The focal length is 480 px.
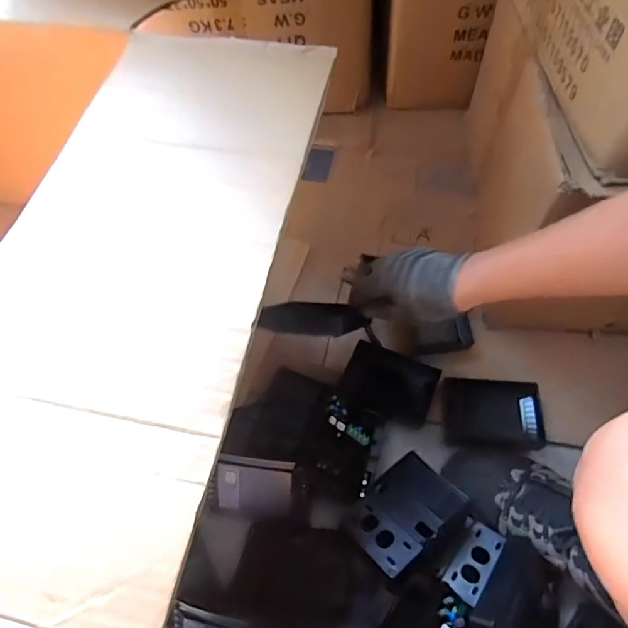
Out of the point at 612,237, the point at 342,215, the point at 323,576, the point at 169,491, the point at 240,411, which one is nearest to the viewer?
the point at 169,491

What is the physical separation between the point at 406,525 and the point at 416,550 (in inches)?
1.11

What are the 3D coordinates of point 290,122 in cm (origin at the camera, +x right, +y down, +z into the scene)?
(-2.1, -17.3, 43.8)

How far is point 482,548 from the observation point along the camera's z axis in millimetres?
547

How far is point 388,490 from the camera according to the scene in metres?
0.557

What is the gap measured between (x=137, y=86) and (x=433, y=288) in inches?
14.08

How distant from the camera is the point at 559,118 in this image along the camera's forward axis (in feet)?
1.658

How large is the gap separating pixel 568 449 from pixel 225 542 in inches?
17.70

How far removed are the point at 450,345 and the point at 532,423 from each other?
0.149m

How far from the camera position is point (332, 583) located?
1.770 ft

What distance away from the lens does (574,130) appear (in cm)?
48.6

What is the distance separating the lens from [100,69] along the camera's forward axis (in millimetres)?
845

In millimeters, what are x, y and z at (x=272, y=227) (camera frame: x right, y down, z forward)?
(-32, -68, 381)

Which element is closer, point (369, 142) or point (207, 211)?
point (207, 211)

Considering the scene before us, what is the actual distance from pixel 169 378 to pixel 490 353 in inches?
20.47

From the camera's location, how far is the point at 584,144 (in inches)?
18.62

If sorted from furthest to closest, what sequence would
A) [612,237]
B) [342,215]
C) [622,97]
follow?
[342,215] → [622,97] → [612,237]

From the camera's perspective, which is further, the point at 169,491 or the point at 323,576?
the point at 323,576

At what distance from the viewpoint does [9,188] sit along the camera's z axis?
88.5 centimetres

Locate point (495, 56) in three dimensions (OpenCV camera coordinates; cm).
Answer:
(29.7, -42.1, 79.1)

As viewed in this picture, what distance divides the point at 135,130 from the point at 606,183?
0.447 meters

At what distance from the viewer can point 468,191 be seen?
827 mm

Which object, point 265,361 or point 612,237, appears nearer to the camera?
point 612,237
